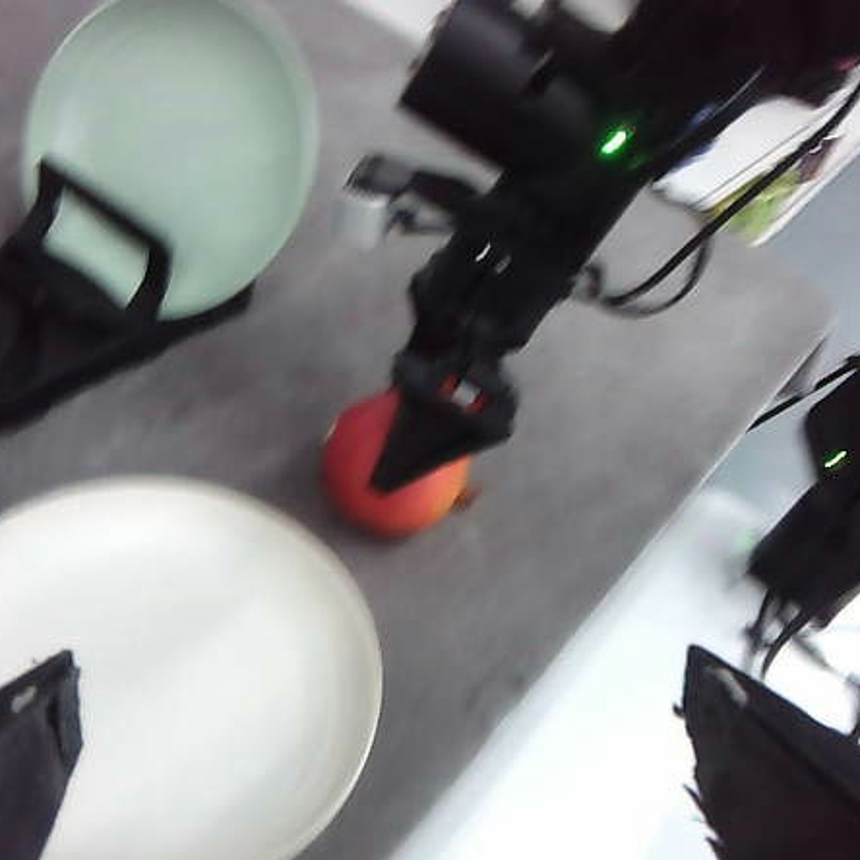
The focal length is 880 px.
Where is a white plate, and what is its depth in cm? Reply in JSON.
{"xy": [217, 630], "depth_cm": 43.0}
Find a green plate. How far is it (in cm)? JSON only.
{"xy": [175, 105], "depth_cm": 55.9}
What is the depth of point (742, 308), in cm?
80.6
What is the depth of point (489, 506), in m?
0.55
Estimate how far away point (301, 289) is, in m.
0.64
